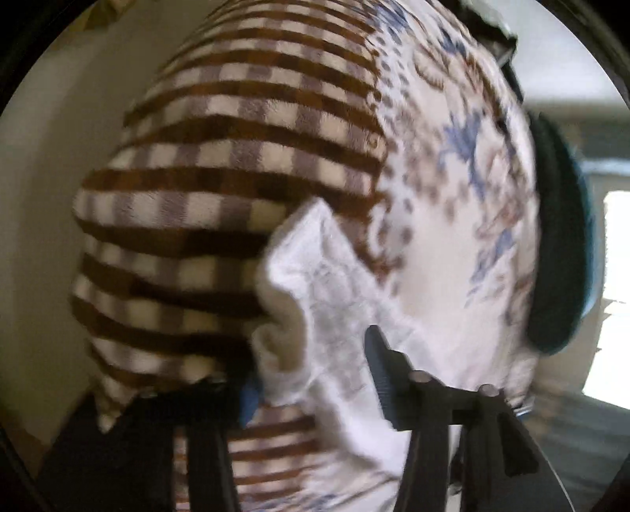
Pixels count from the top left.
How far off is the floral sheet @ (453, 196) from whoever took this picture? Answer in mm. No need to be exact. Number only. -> 215
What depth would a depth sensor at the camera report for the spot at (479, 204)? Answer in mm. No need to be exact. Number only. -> 250
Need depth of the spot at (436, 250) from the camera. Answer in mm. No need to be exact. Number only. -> 207
